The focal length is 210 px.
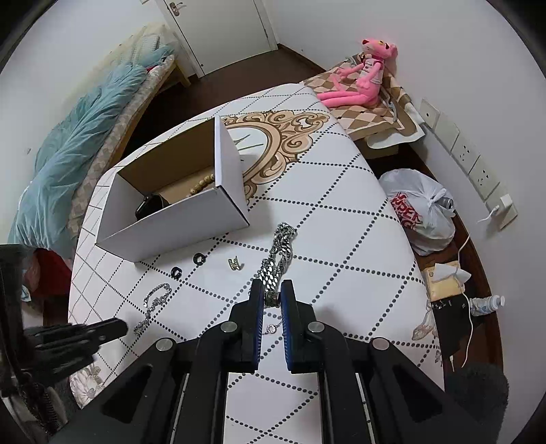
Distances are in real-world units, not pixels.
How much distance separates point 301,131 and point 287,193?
108 millimetres

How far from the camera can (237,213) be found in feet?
0.65

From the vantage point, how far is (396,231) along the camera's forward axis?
177mm

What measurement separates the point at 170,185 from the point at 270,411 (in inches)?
12.30

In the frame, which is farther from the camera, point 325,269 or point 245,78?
point 245,78

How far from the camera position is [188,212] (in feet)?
0.59

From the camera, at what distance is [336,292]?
0.556ft

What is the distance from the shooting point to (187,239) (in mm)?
219

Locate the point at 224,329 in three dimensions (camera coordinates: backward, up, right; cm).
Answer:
(-7.3, -3.7, -1.8)

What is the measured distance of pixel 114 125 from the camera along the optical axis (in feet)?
2.06

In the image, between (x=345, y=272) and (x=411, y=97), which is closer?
(x=345, y=272)

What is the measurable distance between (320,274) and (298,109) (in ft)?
0.84

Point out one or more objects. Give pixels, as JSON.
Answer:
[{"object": "heavy silver curb-link chain", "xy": [278, 251]}]

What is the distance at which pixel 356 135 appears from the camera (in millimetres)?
542

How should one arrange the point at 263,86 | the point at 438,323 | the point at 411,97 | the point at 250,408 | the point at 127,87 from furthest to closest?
the point at 263,86
the point at 127,87
the point at 411,97
the point at 438,323
the point at 250,408

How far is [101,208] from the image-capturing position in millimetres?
344

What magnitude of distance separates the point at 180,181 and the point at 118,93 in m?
0.92

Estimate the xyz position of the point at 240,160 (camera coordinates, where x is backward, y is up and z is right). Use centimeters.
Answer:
(-26.9, 9.6, -4.2)
